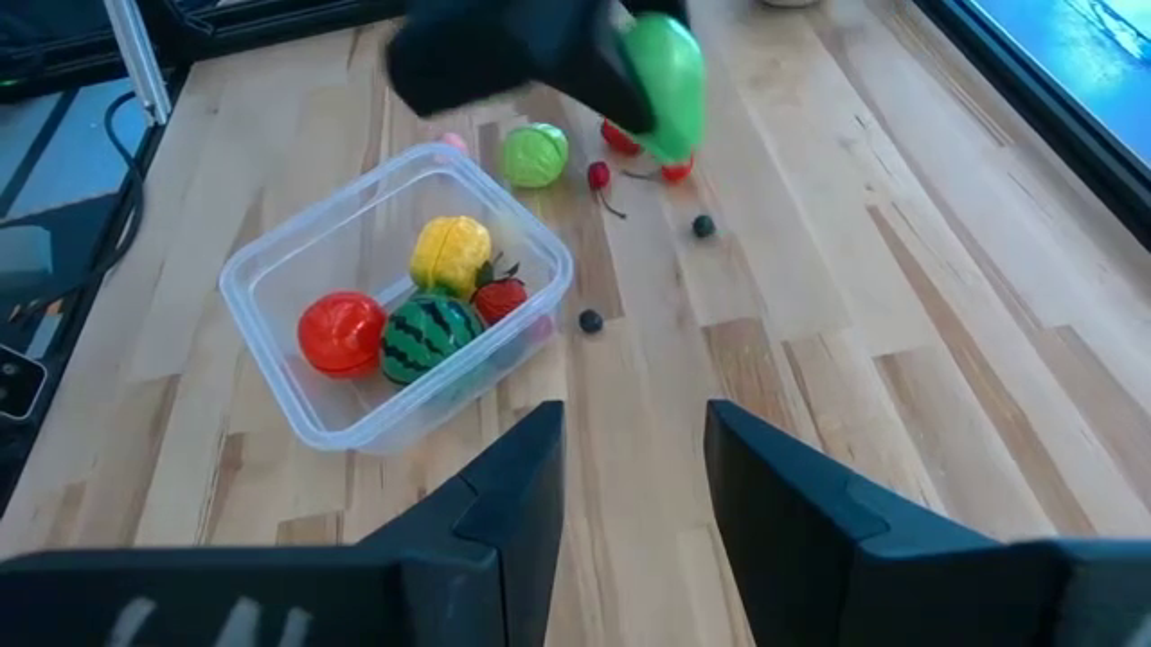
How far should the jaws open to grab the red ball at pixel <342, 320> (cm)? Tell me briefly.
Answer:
Somewhere near 4.9 cm.
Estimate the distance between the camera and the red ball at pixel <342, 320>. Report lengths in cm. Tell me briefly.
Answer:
Looks like 34.3 cm.
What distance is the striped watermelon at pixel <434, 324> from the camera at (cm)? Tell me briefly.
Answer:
Maybe 33.5 cm.
